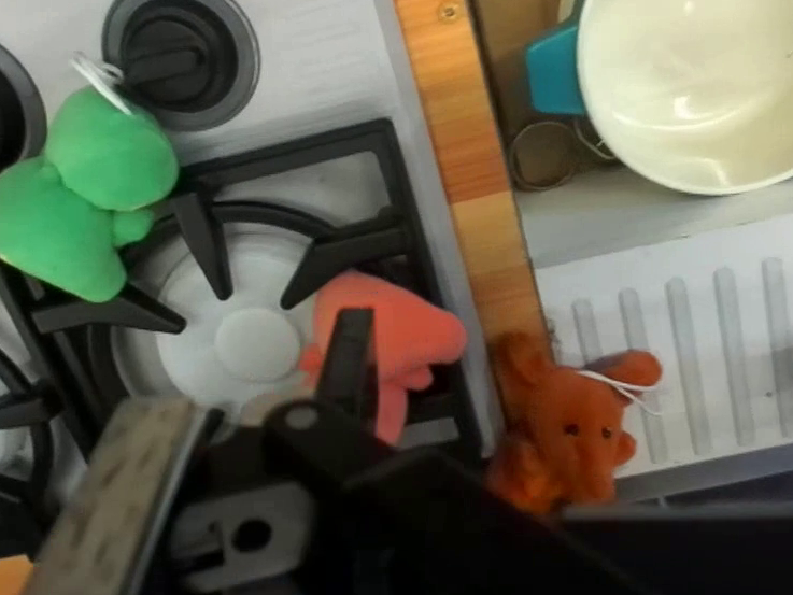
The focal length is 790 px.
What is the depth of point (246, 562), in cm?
9.6
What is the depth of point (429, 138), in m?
0.272
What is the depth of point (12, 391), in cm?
28.3
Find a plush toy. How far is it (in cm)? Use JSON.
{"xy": [566, 445], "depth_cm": 28.1}
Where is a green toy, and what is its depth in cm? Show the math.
Position in the image: (69, 198)
Endpoints: (30, 274), (139, 109)
Size in the image = √((139 - 30)² + (274 - 109)²) = 198 px
True size ≈ 5.9 cm
Depth = focal length × true size / size in the image = 790 × 5.9 / 198 = 23.5 cm
